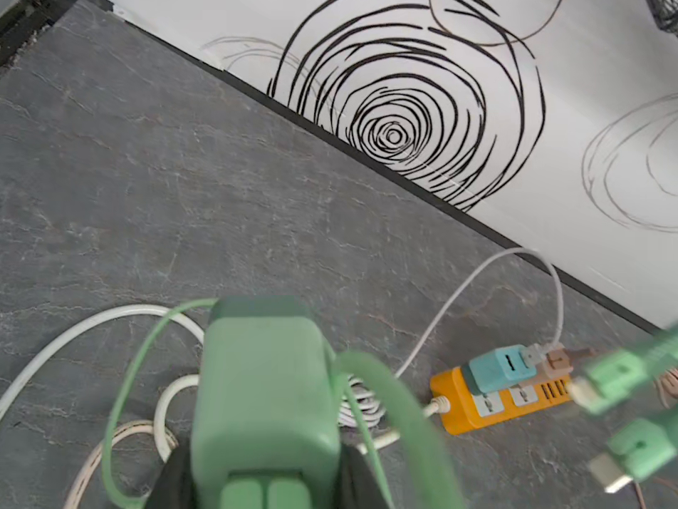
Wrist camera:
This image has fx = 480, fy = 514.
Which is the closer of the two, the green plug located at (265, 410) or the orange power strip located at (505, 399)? The green plug is nearer.
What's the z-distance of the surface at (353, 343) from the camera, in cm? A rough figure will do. The surface at (353, 343) sits about 46 cm away.
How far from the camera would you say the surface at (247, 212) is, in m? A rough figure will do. Roughly 0.45 m.
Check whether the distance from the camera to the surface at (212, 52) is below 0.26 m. no
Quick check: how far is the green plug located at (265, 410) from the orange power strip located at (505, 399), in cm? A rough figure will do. Close to 44 cm.
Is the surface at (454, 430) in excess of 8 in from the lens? yes
